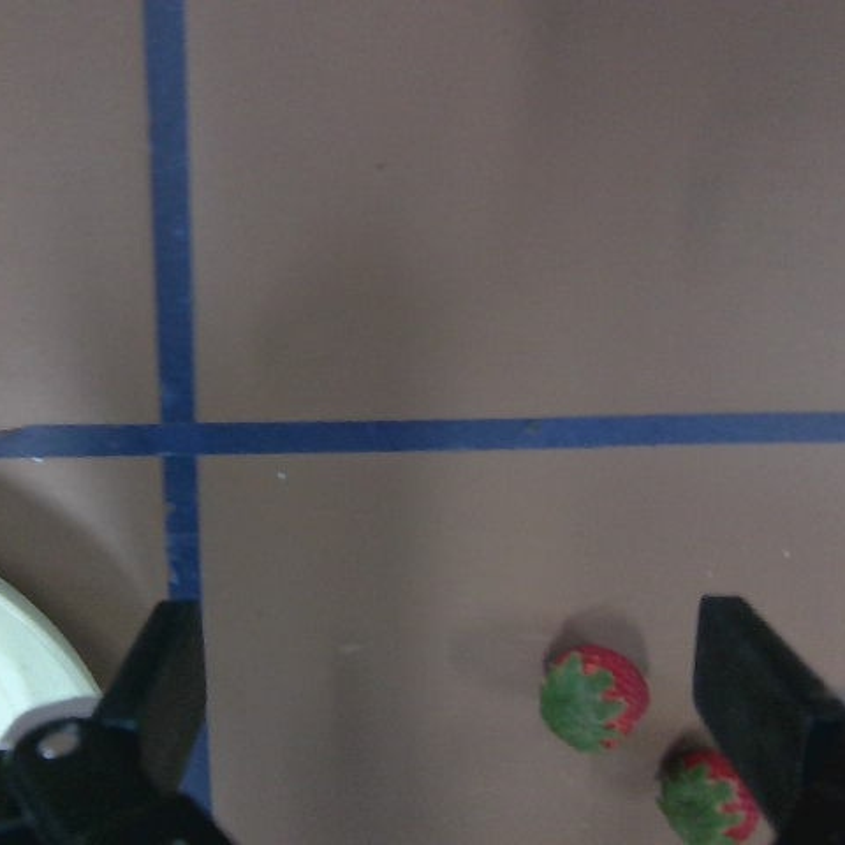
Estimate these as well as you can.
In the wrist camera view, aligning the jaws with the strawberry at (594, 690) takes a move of 4.8 cm to the right and 5.8 cm down.
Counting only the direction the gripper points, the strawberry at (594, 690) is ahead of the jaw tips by 7.6 cm.
